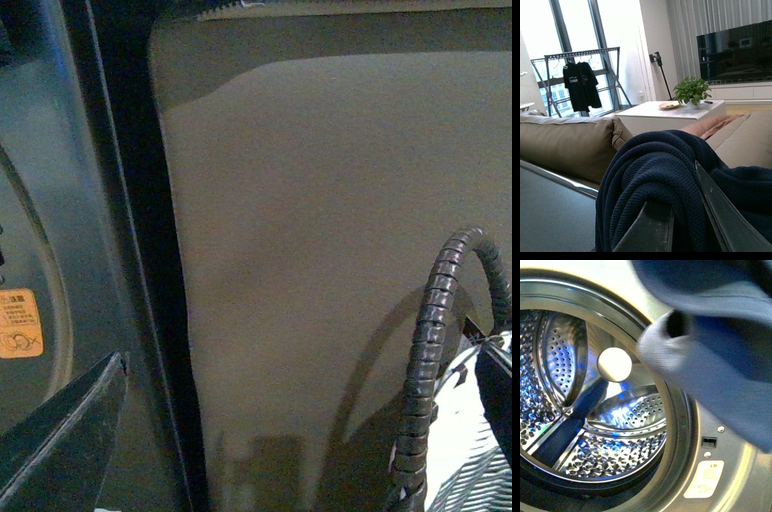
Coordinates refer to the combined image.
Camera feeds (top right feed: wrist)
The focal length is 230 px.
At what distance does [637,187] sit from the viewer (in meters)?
0.07

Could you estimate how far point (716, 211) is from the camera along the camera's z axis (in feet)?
0.22

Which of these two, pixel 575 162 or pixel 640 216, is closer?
pixel 640 216

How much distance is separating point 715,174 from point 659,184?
45 mm

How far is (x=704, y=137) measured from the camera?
1.04m

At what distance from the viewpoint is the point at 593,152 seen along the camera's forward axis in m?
0.68

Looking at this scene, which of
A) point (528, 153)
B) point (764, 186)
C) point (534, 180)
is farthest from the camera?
point (528, 153)

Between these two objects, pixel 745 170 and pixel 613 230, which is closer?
pixel 613 230

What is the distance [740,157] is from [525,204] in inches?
22.00

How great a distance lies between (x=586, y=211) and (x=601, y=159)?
34.8 centimetres

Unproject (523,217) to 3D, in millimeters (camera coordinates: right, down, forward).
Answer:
(-186, 140, 354)

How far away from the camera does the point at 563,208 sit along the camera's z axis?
0.35 meters

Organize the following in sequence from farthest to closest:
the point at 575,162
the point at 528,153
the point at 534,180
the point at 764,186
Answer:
the point at 528,153 > the point at 575,162 > the point at 534,180 > the point at 764,186

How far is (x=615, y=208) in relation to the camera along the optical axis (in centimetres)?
7.9

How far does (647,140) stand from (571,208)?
0.982 feet

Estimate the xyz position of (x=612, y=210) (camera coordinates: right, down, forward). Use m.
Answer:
(-0.014, 0.034, 0.093)

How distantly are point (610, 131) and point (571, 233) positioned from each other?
37.3 cm

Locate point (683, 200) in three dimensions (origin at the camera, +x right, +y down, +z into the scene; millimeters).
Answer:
(12, 23, 70)

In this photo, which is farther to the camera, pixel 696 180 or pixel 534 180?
pixel 534 180

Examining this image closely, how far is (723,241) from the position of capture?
5.9cm

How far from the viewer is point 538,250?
0.28 metres

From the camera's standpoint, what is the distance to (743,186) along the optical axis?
101mm
